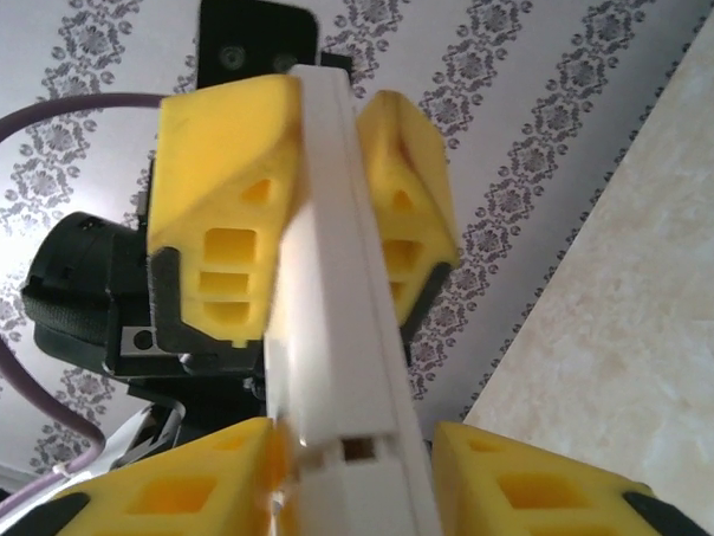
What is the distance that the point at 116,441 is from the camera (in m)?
0.262

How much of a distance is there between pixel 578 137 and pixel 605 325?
0.272m

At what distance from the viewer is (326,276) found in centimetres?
8.0

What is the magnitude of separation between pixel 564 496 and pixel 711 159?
47.9 cm

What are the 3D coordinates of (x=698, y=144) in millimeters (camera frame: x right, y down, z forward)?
(330, -119, 445)

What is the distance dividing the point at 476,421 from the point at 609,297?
23.0cm

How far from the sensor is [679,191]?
44.2cm

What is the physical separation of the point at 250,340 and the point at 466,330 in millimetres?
574

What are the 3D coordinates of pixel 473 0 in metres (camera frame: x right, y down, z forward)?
(0.139, -0.319, 0.551)

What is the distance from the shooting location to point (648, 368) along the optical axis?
0.390 metres

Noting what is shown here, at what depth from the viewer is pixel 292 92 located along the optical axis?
0.265ft

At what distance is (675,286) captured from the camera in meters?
0.400

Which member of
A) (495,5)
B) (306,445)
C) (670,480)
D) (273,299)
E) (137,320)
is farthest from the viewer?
(495,5)

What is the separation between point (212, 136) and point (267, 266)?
2.8cm

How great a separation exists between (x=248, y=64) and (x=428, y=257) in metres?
0.107

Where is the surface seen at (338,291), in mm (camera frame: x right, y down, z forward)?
(-3, 4, 79)

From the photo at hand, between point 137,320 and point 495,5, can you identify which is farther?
point 495,5

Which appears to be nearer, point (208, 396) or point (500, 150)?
point (208, 396)

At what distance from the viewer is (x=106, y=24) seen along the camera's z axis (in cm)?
52.1

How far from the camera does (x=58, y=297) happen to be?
0.648 ft

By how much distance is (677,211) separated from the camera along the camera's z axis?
0.433m

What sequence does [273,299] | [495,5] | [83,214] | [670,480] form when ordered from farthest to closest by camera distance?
1. [495,5]
2. [670,480]
3. [83,214]
4. [273,299]

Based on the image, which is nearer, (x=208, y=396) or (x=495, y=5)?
(x=208, y=396)
